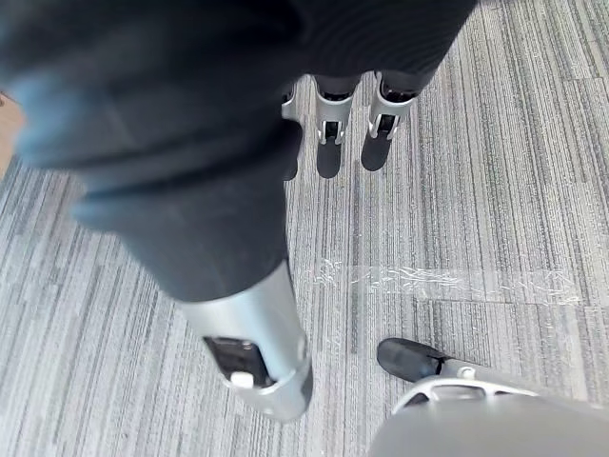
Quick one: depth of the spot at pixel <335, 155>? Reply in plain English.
181 millimetres.
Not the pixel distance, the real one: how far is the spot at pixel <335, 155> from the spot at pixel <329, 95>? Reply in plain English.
60 millimetres
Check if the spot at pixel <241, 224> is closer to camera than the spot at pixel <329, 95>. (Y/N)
Y
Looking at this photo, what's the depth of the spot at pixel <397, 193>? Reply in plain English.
Approximately 609 millimetres.
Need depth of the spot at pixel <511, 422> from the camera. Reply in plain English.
It's about 187 millimetres away.
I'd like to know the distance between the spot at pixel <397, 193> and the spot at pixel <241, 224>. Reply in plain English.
Roughly 597 millimetres in a straight line.
